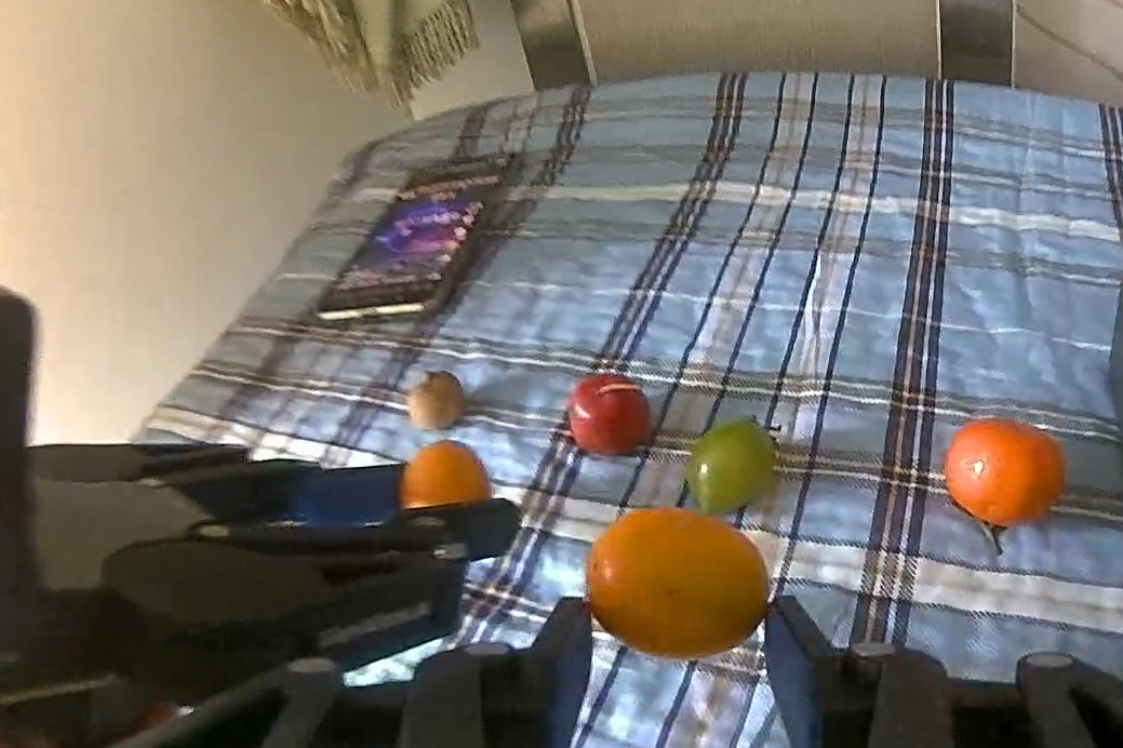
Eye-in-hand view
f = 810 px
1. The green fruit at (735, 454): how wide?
About 3.0 cm.
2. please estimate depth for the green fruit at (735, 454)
About 26.5 cm.
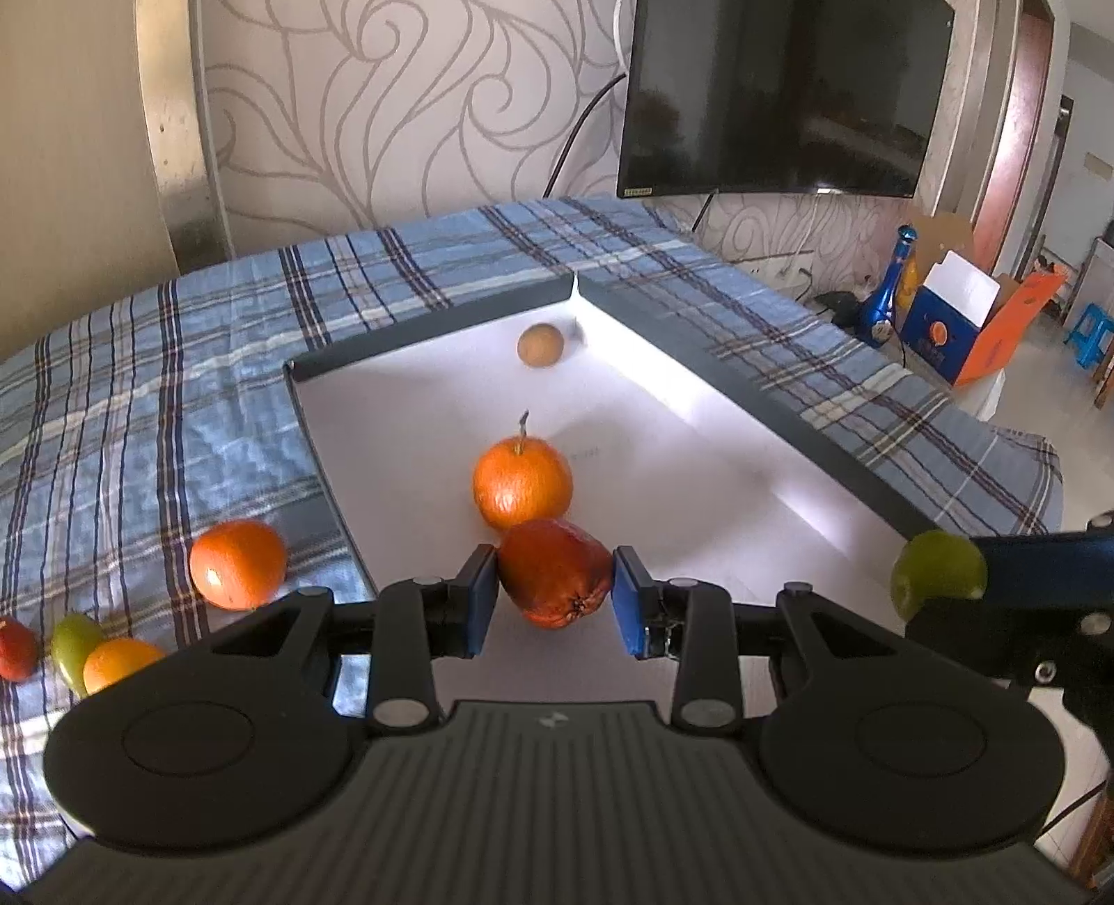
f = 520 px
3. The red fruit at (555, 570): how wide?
About 2.9 cm.
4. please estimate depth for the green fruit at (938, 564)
About 9.7 cm.
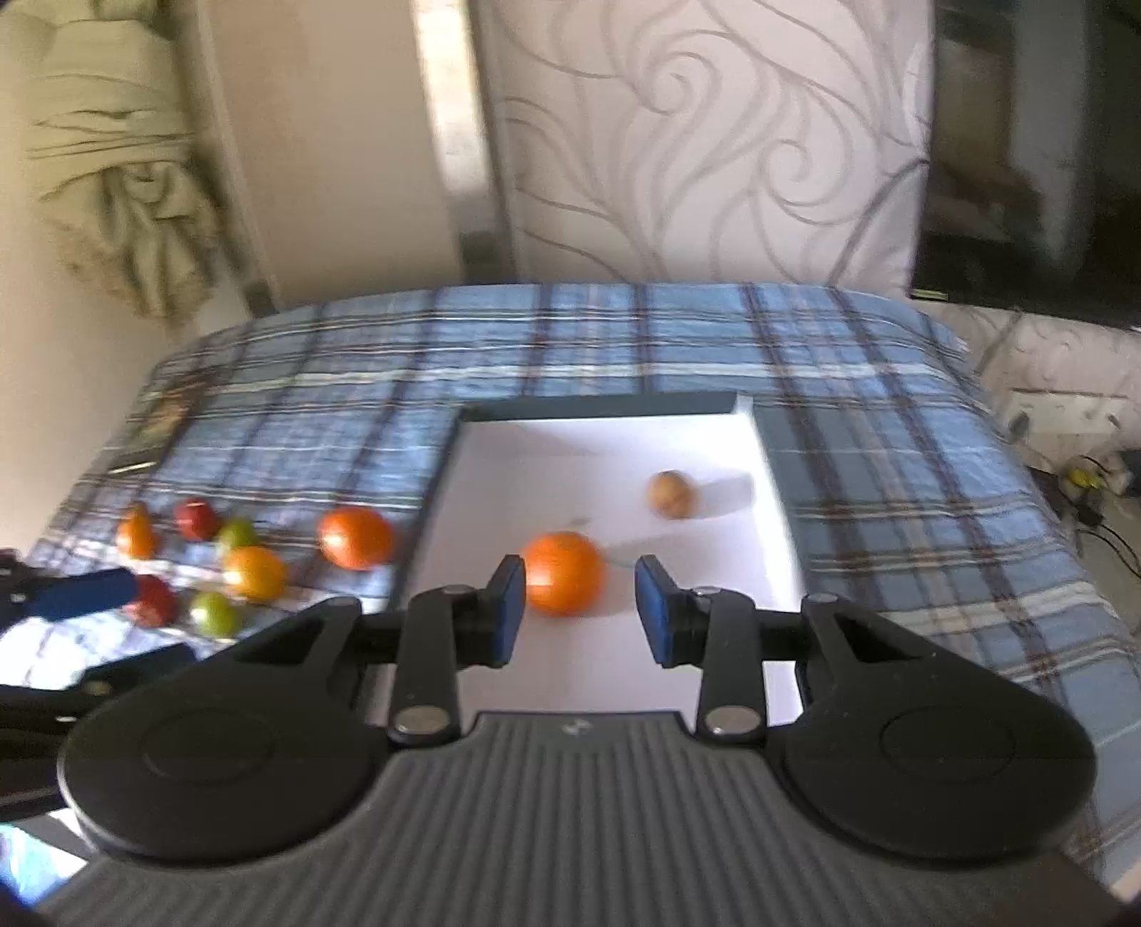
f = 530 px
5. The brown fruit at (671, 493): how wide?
About 2.7 cm.
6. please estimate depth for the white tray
About 30.7 cm.
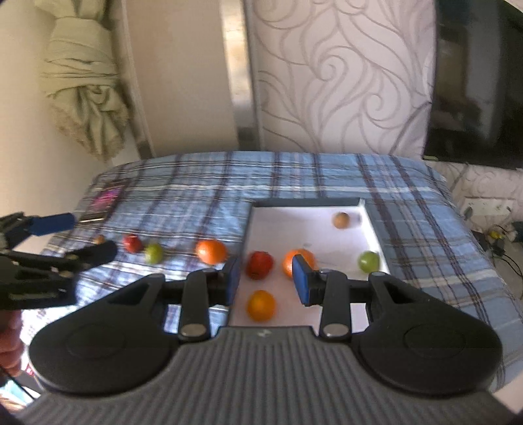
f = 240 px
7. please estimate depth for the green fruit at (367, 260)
About 26.9 cm.
